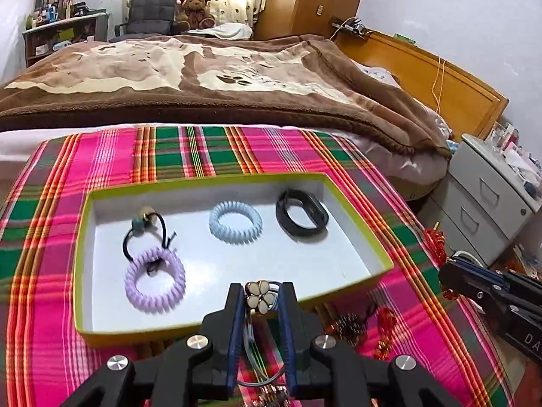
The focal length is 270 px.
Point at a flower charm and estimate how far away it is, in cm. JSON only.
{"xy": [260, 296], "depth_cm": 12.2}
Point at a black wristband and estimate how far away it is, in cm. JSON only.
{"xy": [312, 207], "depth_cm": 30.6}
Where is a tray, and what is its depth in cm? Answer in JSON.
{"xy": [343, 259], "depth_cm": 27.5}
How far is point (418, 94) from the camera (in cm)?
118.7
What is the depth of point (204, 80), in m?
0.813
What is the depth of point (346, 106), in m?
0.663
